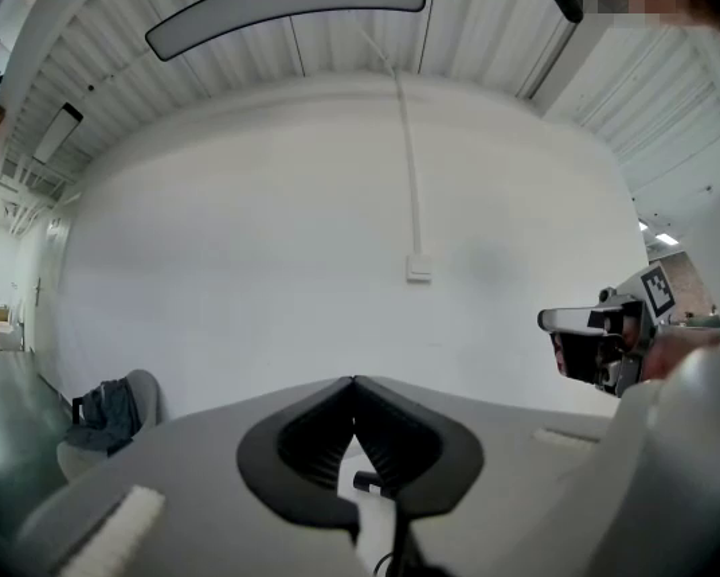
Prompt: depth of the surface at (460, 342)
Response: It's 681 millimetres away.

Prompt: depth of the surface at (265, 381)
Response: It's 676 millimetres away.

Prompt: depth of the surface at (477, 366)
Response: It's 668 millimetres away.

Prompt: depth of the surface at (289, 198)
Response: It's 757 millimetres away.

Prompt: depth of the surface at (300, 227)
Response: It's 741 millimetres away.

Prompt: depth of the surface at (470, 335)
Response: It's 684 millimetres away.

